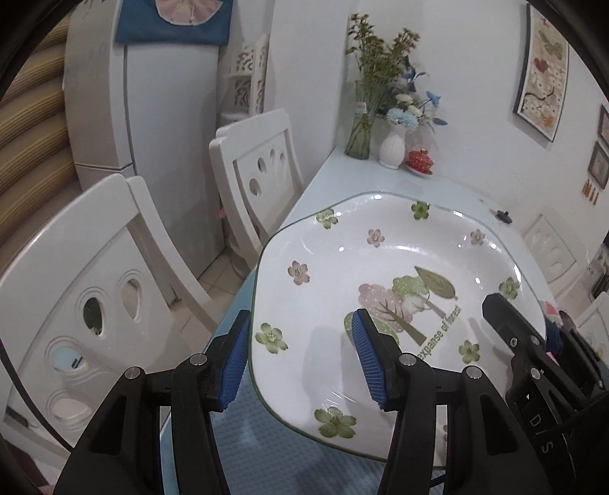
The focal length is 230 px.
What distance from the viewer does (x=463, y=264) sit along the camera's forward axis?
5.86 inches

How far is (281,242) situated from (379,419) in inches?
4.75

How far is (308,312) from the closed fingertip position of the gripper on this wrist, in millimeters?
5

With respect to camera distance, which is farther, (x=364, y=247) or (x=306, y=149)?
(x=306, y=149)

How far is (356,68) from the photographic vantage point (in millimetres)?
587

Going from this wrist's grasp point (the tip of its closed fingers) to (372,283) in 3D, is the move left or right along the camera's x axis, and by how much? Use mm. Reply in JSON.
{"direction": "right", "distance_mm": 48}

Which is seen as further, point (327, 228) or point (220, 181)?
point (220, 181)

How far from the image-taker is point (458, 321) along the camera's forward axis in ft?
0.41

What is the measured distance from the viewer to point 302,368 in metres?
0.11

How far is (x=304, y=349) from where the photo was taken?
116 millimetres

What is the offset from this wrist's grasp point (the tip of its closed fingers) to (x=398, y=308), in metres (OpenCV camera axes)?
(0.061, 0.000, 0.007)

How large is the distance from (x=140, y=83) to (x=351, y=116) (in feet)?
2.39

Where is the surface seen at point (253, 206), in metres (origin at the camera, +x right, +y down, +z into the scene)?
(-0.100, -0.095, 0.464)

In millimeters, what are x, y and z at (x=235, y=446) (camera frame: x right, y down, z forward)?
(-61, 175, 153)

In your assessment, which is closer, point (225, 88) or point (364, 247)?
point (364, 247)

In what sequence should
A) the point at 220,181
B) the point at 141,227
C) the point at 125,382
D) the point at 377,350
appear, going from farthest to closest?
the point at 220,181, the point at 141,227, the point at 377,350, the point at 125,382

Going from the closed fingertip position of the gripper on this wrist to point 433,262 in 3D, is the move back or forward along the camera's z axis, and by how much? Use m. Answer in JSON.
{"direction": "forward", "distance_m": 0.028}

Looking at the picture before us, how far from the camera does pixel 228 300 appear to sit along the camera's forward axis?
1163 mm

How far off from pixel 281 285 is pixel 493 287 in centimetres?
15.3

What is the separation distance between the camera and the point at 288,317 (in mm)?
125

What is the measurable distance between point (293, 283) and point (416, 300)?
82mm

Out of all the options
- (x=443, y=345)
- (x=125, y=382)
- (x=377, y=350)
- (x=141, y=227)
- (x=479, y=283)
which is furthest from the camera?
(x=141, y=227)

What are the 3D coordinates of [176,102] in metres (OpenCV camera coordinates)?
(-0.462, -0.551, 0.631)

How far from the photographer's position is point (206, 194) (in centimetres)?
104.0

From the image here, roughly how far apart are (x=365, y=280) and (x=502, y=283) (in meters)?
0.11

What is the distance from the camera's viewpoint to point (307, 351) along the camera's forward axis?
11.6 centimetres

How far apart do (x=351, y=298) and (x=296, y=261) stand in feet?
0.14
